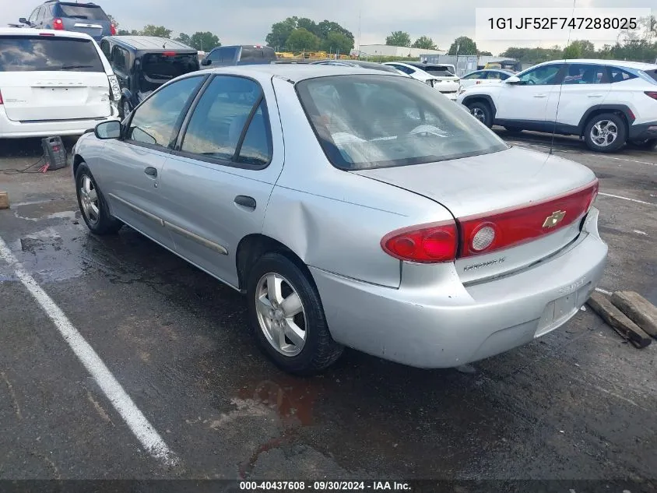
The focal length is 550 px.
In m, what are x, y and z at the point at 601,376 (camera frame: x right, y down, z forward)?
(1.55, 0.74, 3.11)

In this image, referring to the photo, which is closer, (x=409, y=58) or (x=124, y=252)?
(x=124, y=252)

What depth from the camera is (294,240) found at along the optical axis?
269cm

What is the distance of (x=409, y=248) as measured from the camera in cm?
229

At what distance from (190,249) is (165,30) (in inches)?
3200

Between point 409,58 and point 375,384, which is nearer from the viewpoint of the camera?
point 375,384

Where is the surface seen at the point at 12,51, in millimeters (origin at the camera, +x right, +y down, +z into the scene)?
(-4475, -2770, 7741)

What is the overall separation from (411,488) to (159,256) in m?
3.24

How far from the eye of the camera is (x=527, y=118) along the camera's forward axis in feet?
38.0

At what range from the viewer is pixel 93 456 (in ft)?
7.95

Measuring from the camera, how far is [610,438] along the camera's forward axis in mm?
2583

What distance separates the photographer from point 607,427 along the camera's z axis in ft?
8.72

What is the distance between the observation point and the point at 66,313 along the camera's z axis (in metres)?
3.71

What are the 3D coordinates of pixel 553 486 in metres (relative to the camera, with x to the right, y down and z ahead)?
(0.95, 1.01, 2.30)

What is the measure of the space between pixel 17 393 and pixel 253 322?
1273 millimetres

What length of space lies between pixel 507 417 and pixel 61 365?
2.44 meters

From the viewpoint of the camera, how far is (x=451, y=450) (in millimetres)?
2507

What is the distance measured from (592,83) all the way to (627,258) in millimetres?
6816

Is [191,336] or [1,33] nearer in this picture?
[191,336]

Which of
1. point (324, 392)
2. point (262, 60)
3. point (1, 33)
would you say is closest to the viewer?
point (324, 392)

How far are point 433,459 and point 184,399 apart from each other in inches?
50.7

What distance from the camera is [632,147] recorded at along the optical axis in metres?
11.5

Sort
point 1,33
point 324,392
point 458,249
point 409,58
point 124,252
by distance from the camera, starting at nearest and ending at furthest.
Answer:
point 458,249
point 324,392
point 124,252
point 1,33
point 409,58
